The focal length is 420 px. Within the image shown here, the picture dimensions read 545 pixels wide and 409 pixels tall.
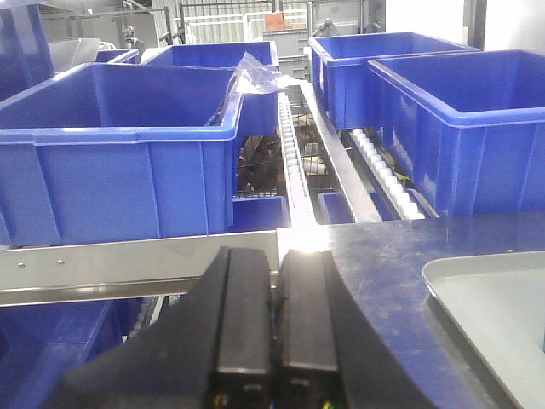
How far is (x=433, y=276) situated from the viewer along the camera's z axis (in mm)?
413

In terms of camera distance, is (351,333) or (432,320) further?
(432,320)

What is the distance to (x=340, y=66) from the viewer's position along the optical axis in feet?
3.025

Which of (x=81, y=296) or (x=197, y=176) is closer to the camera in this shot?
(x=197, y=176)

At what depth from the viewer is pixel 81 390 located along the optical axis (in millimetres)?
62

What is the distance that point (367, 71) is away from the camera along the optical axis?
3.024 ft

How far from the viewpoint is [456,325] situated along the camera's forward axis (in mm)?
343

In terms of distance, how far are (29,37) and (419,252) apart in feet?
2.511

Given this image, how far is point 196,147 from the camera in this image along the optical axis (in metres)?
0.520

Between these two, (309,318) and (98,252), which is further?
(98,252)

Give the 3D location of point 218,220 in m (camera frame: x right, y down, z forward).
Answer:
(-0.057, 0.042, 0.573)

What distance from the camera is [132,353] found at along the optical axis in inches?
2.86

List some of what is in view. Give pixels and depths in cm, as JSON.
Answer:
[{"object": "blue bin", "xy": [120, 163], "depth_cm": 52.8}]

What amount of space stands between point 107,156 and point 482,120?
1.471 ft

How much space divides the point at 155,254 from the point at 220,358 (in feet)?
1.756

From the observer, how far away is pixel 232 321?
0.087 metres

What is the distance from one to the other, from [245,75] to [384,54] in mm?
659

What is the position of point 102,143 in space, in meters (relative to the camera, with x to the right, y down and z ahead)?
(-0.186, -0.054, 0.508)
